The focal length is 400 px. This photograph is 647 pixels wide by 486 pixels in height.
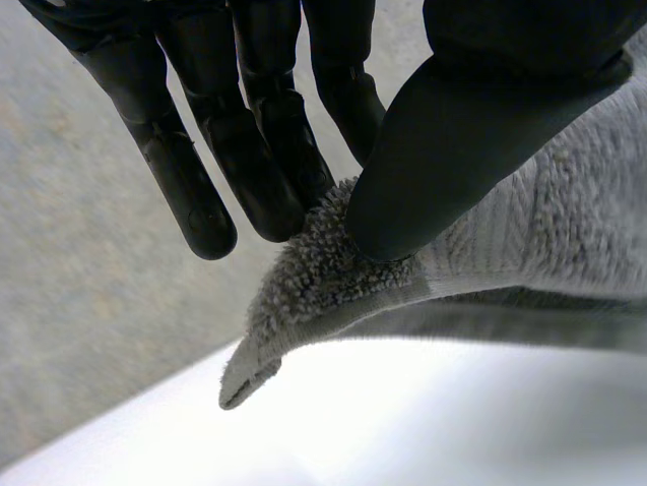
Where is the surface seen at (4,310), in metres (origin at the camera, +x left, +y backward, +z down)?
(0.436, -0.540, 0.093)

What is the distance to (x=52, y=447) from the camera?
55.9cm

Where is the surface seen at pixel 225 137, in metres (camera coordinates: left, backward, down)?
(0.031, -0.127, -0.033)

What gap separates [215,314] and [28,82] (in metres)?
0.419

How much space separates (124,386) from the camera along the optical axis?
0.613 metres

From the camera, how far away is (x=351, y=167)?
755 millimetres

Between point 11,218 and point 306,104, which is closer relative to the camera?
point 11,218

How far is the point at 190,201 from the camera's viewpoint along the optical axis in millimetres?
123

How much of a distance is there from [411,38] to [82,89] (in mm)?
591

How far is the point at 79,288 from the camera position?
0.576 metres

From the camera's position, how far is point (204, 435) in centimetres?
45.3

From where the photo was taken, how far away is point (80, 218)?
0.569 metres

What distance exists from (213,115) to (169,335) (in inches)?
22.92

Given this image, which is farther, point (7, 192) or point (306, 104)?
point (306, 104)

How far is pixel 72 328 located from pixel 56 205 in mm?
179

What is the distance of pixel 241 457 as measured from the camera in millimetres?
400

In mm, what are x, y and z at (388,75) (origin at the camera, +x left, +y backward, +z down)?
(-126, -770, -323)

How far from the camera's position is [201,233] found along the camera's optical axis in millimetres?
124

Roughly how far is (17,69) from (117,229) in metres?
0.239

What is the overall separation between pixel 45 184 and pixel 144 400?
34.1 centimetres
